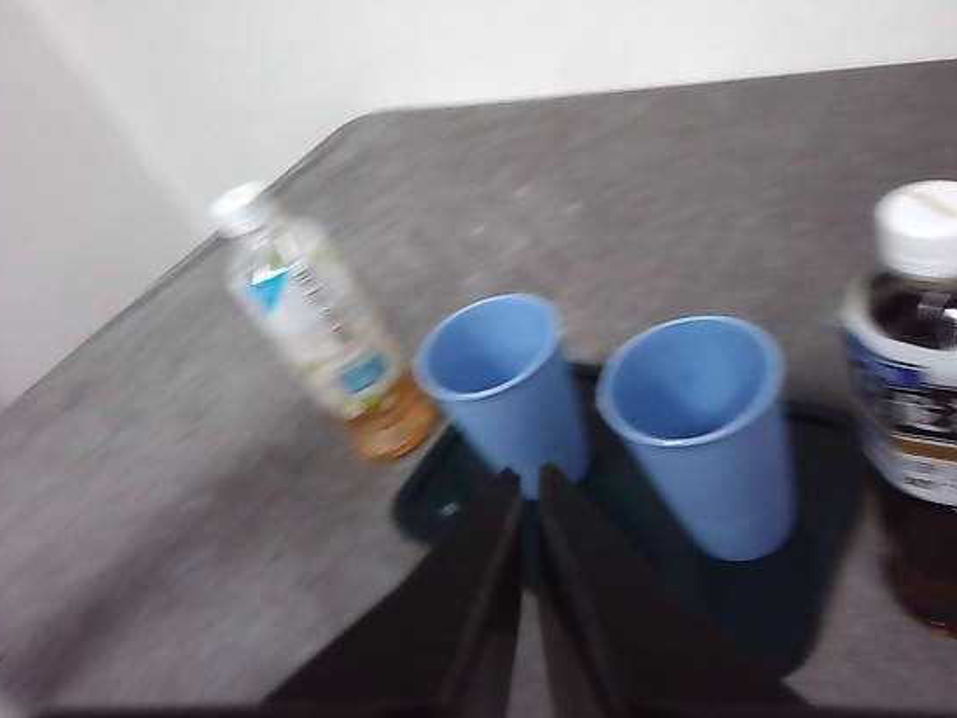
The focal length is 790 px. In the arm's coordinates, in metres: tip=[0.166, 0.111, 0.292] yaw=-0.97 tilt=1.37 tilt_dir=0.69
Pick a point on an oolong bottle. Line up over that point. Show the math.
Oolong bottle: at (943, 402)
Where the gripper would land: below the image
Offset right in the image ~ 0.095 m
Offset up in the image ~ 0.101 m
Image right, in the arm's axes = (cos(yaw), sin(yaw)) = (cos(-0.97), sin(-0.97)) = (0.565, -0.825)
Image up, in the arm's axes = (-sin(yaw), cos(yaw)) = (0.825, 0.565)
Move = offset right * image right + offset up * image up = 0.095 * (0.565, -0.825) + 0.101 * (0.825, 0.565) = (0.137, -0.021) m
Target = tip + move = (0.166, 0.111) + (0.137, -0.021) = (0.303, 0.090) m
Length of the move = sqrt(0.137**2 + (-0.021)**2) = 0.139 m
Lined up before moving (within 0.02 m)? 0.139 >= 0.02, so no
